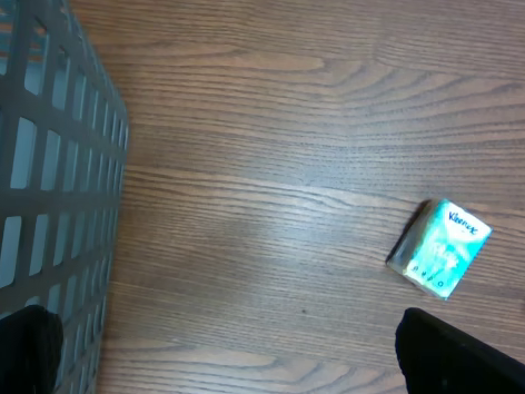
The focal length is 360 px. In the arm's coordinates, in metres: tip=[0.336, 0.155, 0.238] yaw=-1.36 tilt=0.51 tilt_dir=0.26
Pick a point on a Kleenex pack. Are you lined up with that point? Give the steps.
Kleenex pack: at (441, 244)
Where the gripper would land: (230, 244)
Gap right in the picture ≈ 0.179 m
Gap up in the picture ≈ 0.005 m
Picture right, in the arm's axes = (cos(yaw), sin(yaw)) = (cos(-1.36), sin(-1.36)) = (0.209, -0.978)
Picture up, in the arm's axes = (-sin(yaw), cos(yaw)) = (0.978, 0.209)
Move = gap right × picture right + gap up × picture up = 0.179 × (0.209, -0.978) + 0.005 × (0.978, 0.209) = (0.042, -0.174) m
Target = tip + move = (0.336, 0.155) + (0.042, -0.174) = (0.378, -0.019) m
Length of the move = √(0.042² + (-0.174)²) = 0.179 m
Lined up (within 0.02 m)? 0.179 ≥ 0.02, so no
